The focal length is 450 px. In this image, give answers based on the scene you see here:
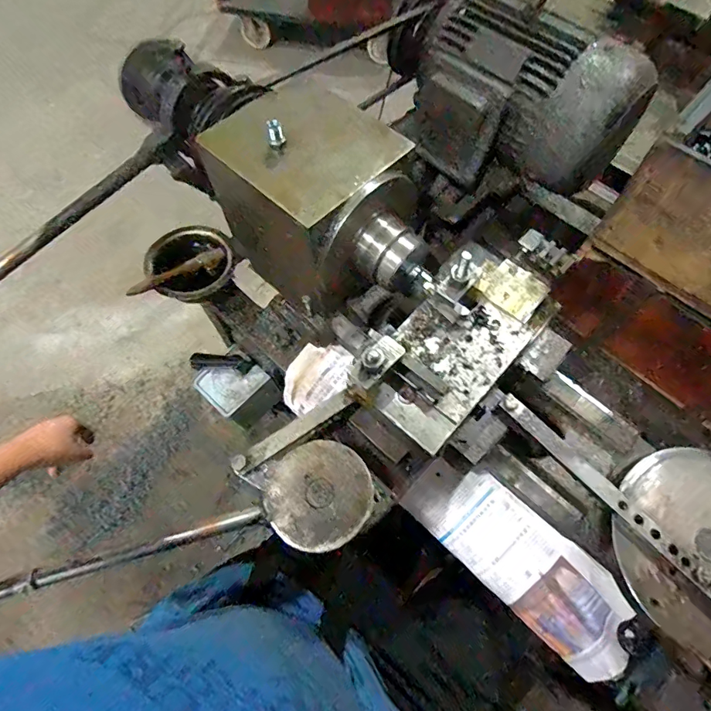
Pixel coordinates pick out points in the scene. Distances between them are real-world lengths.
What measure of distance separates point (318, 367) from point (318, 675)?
0.364 metres

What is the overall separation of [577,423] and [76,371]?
1551 mm

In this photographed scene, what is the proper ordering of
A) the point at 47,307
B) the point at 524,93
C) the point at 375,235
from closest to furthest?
1. the point at 375,235
2. the point at 524,93
3. the point at 47,307

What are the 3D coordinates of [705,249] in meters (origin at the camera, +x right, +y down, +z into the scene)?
(0.377, -0.114, 0.454)

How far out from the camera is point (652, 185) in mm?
447

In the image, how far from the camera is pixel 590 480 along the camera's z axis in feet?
1.438

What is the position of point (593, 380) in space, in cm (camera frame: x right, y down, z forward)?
(36.9, 3.8, 67.2)

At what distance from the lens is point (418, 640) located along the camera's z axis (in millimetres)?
595

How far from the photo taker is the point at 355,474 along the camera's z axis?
43.7 cm

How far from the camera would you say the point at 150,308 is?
1.559 meters

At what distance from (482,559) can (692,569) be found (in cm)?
22.1

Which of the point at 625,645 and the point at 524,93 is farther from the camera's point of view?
the point at 524,93

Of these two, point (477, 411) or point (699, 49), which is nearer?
point (477, 411)

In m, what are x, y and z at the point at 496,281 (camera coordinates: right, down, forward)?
(0.175, -0.091, 0.537)

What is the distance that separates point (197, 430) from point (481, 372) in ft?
3.700

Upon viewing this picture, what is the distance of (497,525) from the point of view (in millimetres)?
547

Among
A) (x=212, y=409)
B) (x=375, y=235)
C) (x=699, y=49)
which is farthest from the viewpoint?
(x=212, y=409)

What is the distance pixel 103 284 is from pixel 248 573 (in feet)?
4.558

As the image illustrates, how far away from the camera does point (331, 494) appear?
432 millimetres

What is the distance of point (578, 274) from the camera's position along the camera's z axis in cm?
58.6

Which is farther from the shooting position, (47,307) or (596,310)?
(47,307)

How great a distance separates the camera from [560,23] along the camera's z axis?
56.1 cm

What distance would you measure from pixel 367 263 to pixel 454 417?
0.182 m
